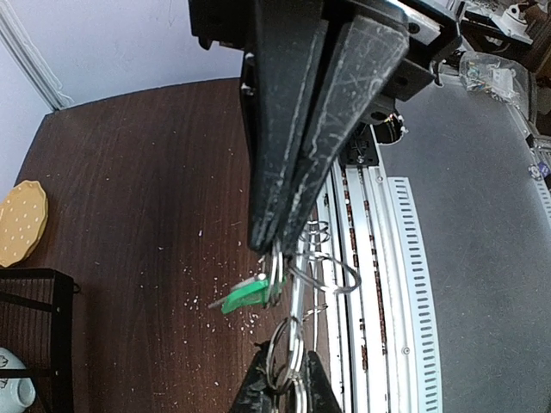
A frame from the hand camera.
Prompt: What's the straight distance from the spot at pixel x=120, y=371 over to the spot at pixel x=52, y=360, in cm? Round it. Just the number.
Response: 11

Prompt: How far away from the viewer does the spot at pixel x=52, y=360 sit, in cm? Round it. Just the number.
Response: 28

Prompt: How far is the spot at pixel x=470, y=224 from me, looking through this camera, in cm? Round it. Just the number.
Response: 43

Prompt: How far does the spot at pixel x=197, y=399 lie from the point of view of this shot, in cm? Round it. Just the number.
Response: 33

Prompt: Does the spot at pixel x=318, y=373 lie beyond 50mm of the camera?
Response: yes

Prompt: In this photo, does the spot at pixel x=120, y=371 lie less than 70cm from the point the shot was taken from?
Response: yes

